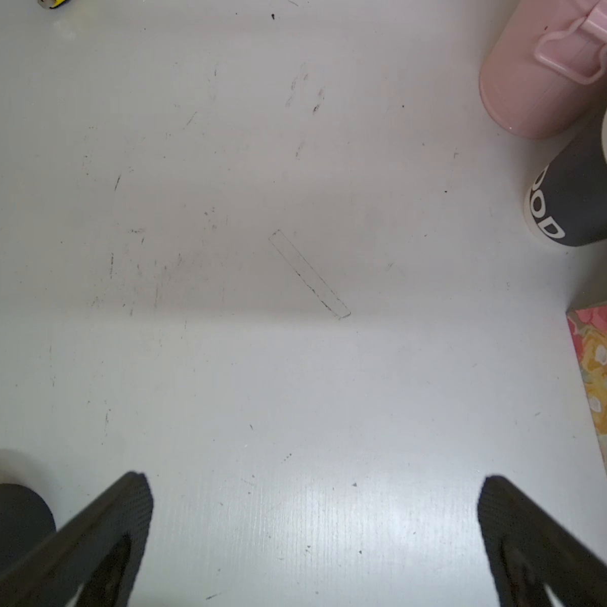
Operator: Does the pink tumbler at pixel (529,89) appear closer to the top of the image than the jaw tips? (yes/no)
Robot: Yes.
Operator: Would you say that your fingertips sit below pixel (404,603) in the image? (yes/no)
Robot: No.
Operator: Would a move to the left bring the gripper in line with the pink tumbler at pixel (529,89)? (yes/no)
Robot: no
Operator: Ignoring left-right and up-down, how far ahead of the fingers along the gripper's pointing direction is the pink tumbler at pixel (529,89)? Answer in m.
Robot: 0.231 m.
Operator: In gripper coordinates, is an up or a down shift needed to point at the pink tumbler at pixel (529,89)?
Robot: Up.
